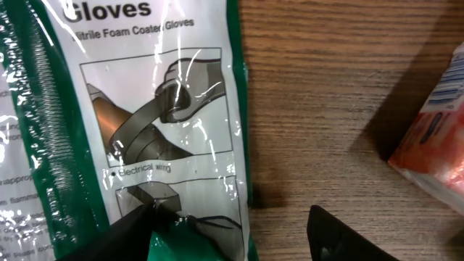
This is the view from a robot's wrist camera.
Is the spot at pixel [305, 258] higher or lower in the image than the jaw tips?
In the image, the spot at pixel [305, 258] appears lower than the jaw tips.
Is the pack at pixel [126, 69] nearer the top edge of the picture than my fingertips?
Yes.
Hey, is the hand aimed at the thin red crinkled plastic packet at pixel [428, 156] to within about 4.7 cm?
No
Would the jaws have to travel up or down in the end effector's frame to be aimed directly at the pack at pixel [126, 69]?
Move up.
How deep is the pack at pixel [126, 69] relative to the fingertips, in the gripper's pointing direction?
Roughly 1.9 cm ahead of the tips.
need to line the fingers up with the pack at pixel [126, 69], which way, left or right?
Hmm, left.
